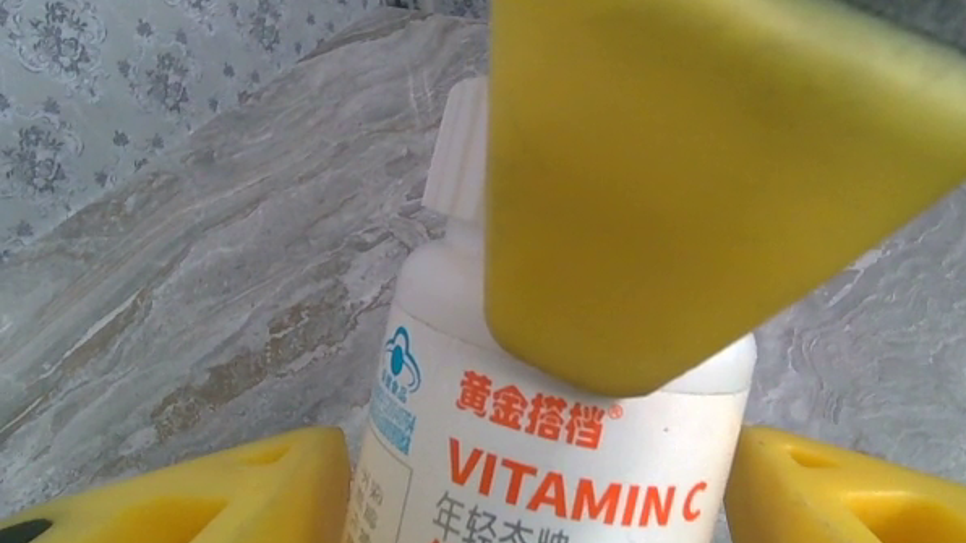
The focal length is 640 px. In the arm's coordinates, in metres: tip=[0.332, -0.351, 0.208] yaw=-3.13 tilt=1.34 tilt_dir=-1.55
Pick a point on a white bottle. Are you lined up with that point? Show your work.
White bottle: pixel (568, 524)
Going straight down, the gripper lands at: (535, 463)
Error right in the image ~ 0.005 m
Error up in the image ~ -0.023 m
Image right, in the arm's axes = (cos(yaw), sin(yaw)) = (cos(-3.13), sin(-3.13)) = (-1.000, -0.012)
Image up, in the arm's axes = (-sin(yaw), cos(yaw)) = (0.012, -1.000)
Move = error right * image right + error up * image up = 0.005 * (-1.000, -0.012) + (-0.023) * (0.012, -1.000) = (-0.005, 0.023) m
New position = tip + move = (0.332, -0.351) + (-0.005, 0.023) = (0.327, -0.328) m
Length of the move = sqrt((-0.005)**2 + 0.023**2) = 0.024 m
Lined up (within 0.02 m)? 0.024 >= 0.02, so no
